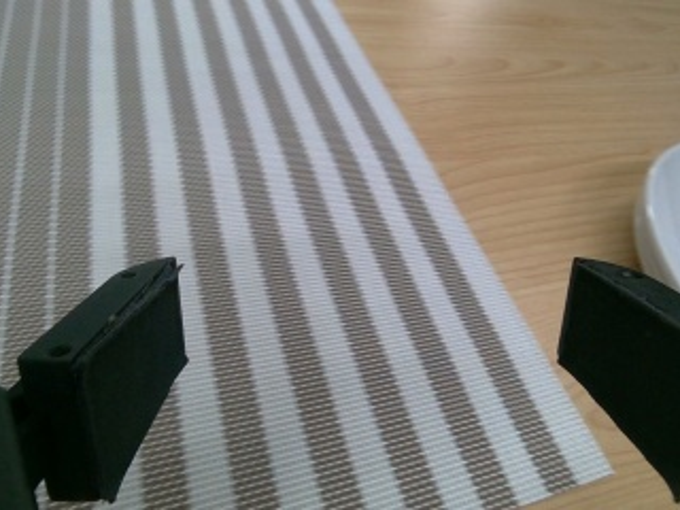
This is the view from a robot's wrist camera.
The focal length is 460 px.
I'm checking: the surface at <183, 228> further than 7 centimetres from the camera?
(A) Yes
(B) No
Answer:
(A)
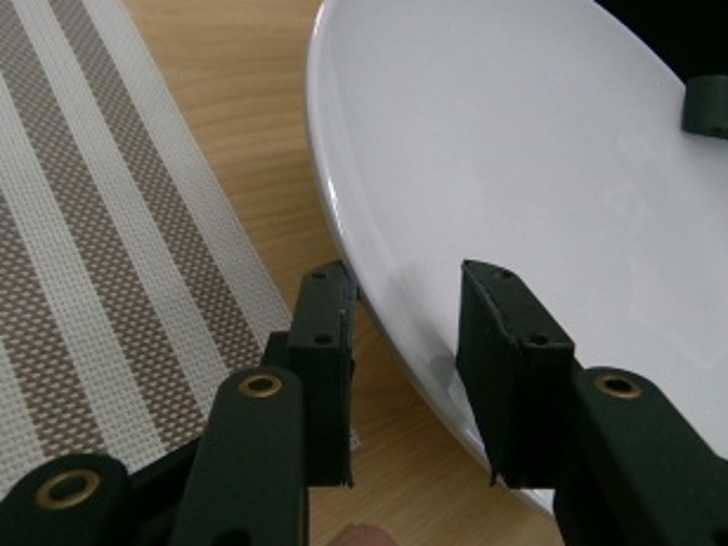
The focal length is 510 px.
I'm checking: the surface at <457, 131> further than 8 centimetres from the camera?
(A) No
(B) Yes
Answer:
(B)
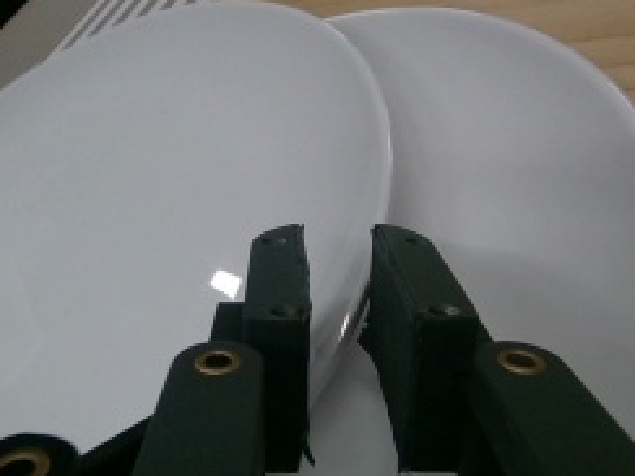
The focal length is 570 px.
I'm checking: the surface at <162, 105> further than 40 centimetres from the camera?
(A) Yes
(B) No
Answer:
(B)
